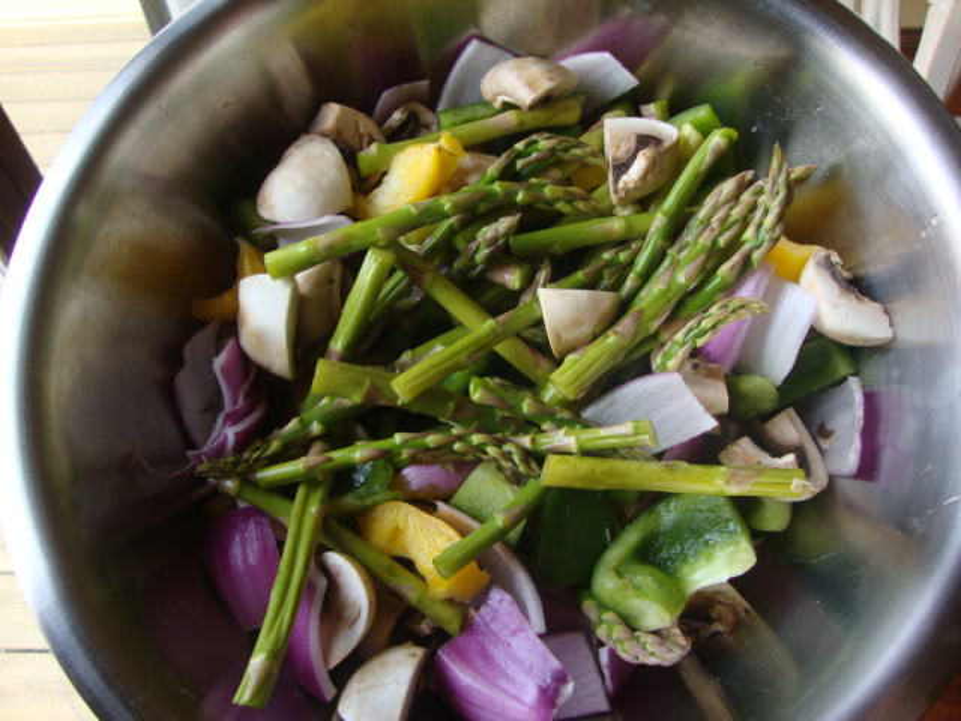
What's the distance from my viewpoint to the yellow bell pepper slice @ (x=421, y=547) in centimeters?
~37.6 cm
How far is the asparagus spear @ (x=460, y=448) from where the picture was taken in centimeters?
~37.1 cm
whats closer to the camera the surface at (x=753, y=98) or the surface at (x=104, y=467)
The surface at (x=104, y=467)
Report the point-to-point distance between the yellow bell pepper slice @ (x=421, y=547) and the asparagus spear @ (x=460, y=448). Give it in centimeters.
~3.7 cm
